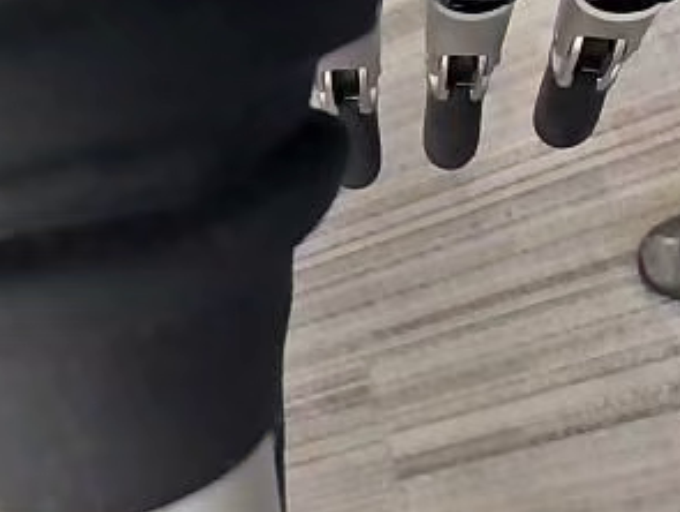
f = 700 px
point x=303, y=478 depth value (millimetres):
550
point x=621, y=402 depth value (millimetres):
484
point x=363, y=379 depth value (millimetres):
540
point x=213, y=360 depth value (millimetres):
66
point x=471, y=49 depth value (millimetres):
151
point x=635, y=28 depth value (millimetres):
133
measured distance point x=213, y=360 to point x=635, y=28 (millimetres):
112
